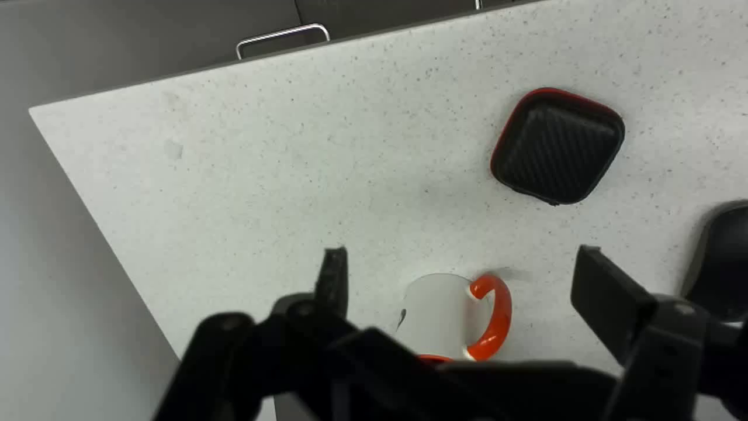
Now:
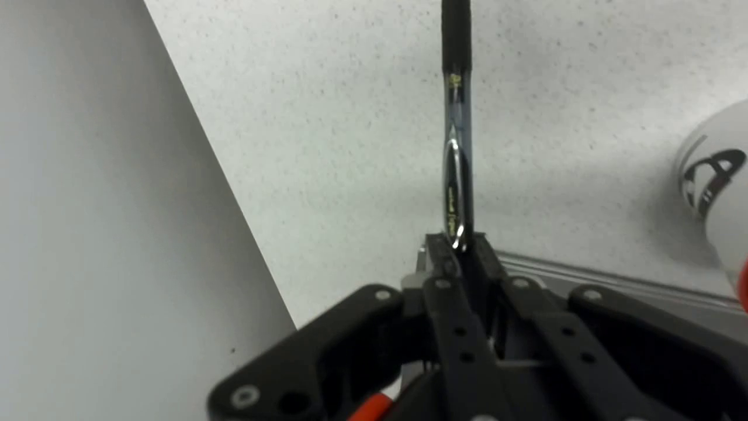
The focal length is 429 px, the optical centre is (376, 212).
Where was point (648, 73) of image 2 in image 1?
[372, 257]
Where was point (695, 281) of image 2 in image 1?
hidden
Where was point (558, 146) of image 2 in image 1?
hidden
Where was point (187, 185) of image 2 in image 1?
[120, 300]
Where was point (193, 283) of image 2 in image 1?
[123, 371]
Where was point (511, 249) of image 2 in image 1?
hidden
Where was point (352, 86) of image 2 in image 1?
[213, 252]
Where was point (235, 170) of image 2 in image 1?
[148, 295]
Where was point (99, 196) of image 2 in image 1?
[50, 318]
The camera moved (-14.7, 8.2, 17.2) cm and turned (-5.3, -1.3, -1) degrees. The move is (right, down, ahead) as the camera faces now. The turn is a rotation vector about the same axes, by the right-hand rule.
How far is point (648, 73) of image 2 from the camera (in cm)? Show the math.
Match in image 1: (372, 257)
Lens distortion: small
Corrected for the turn = (372, 257) rotated by (5.3, 1.3, 1) degrees = (381, 217)
Disparity in x = 381 − 648 = -267 px
Pixels from centre = 381 − 376 = 5 px
Depth = (focal length × move right − pixels from centre × move ahead) / disparity = (429 × (-14.7) − 5 × 17.2) / (-267) = (-6306.3 − 86) / (-267) = -6392.3 / (-267) = 23.9 cm
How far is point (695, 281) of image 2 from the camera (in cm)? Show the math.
Match in image 1: hidden, so can't triangulate
Estimated depth ≈ 30.7 cm
